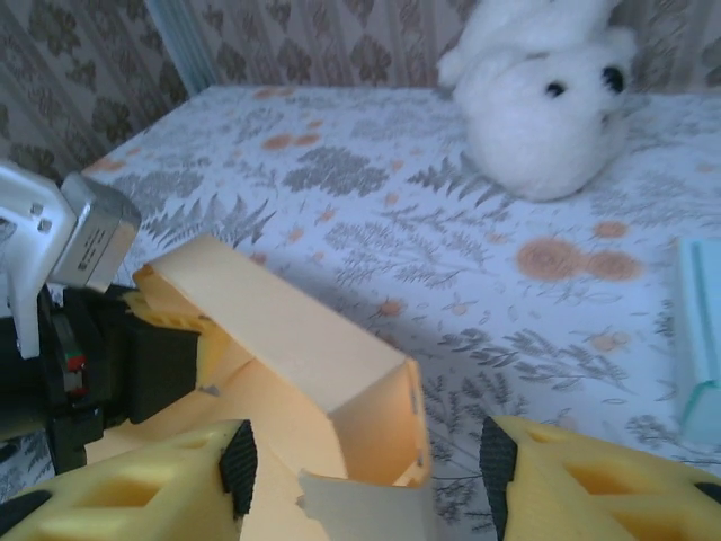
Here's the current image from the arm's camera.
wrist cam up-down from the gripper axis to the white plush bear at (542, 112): up 4.2cm
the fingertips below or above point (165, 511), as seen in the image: above
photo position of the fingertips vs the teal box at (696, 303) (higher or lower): lower
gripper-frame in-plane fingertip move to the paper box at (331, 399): left 1.1cm, then down 2.6cm
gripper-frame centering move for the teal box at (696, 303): right 17.1cm, then down 3.8cm
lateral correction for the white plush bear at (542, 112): right
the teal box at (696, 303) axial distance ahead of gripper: 12.4cm
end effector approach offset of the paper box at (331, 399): 4.1cm
